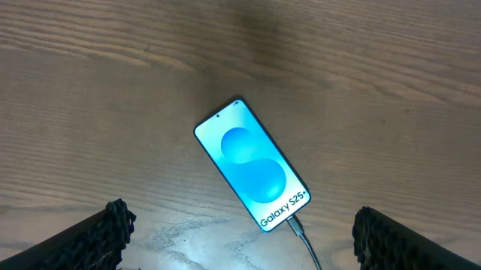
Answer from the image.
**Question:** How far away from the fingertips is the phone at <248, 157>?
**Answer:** 0.204 m.

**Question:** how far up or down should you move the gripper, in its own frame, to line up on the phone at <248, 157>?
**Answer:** Down 0.084 m.

